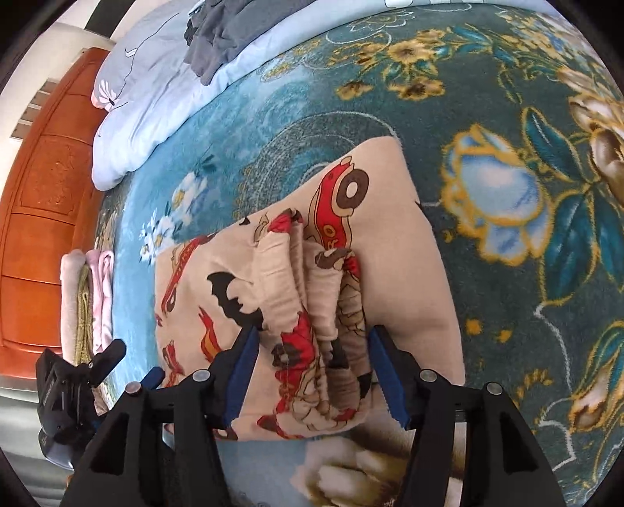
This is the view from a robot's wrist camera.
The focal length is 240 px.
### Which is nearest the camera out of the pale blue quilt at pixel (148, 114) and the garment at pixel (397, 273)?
the garment

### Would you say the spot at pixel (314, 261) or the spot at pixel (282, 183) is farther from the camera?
The spot at pixel (282, 183) is the farther one.

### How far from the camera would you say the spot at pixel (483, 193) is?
It's 4.1 inches away.

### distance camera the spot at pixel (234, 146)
9.2 inches from the camera.

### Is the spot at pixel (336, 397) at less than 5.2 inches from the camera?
Yes

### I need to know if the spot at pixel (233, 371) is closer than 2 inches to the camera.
No

